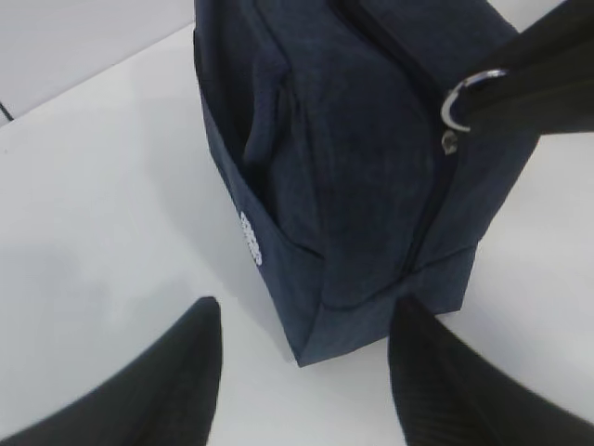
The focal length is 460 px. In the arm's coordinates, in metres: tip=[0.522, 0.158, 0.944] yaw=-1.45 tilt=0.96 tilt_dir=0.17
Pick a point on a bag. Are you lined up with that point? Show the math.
Bag: pixel (368, 203)
Going straight down, the gripper lands at: (320, 436)
Error right in the picture ≈ 0.023 m
Error up in the picture ≈ 0.063 m
Picture right, in the arm's axes = (cos(yaw), sin(yaw)) = (cos(-1.45), sin(-1.45)) = (0.121, -0.993)
Picture up, in the arm's axes = (-sin(yaw), cos(yaw)) = (0.993, 0.121)
Move = error right × picture right + error up × picture up = 0.023 × (0.121, -0.993) + 0.063 × (0.993, 0.121) = (0.065, -0.015) m
New position = tip + move = (0.522, 0.158) + (0.065, -0.015) = (0.587, 0.143) m
Length of the move = √(0.065² + (-0.015)²) = 0.067 m
Lined up (within 0.02 m)? 0.067 ≥ 0.02, so no
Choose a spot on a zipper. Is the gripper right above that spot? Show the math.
Zipper: pixel (444, 171)
Going straight down, the gripper lands at: (320, 436)
Error right in the picture ≈ 0.053 m
Error up in the picture ≈ 0.073 m
Picture right, in the arm's axes = (cos(yaw), sin(yaw)) = (cos(-1.45), sin(-1.45)) = (0.121, -0.993)
Picture up, in the arm's axes = (-sin(yaw), cos(yaw)) = (0.993, 0.121)
Move = error right × picture right + error up × picture up = 0.053 × (0.121, -0.993) + 0.073 × (0.993, 0.121) = (0.079, -0.044) m
New position = tip + move = (0.522, 0.158) + (0.079, -0.044) = (0.601, 0.114) m
Length of the move = √(0.079² + (-0.044)²) = 0.090 m
Lined up (within 0.02 m)? 0.090 ≥ 0.02, so no
